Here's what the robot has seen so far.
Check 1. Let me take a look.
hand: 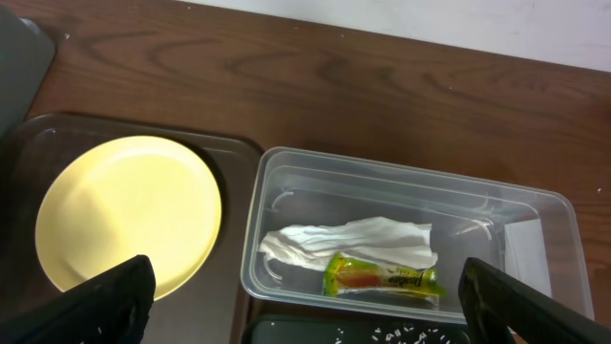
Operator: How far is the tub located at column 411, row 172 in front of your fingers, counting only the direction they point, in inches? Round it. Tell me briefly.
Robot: About 8 inches along the axis.
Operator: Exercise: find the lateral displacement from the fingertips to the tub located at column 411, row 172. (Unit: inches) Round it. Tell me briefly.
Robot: Close to 4 inches to the right.
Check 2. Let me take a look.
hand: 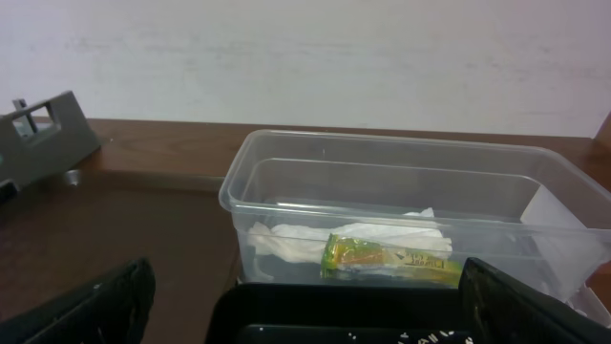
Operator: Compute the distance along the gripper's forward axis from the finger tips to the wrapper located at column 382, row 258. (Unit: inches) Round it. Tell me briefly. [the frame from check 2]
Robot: About 6 inches along the axis.
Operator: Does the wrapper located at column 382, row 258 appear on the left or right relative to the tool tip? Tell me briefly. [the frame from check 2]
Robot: I'm going with right.
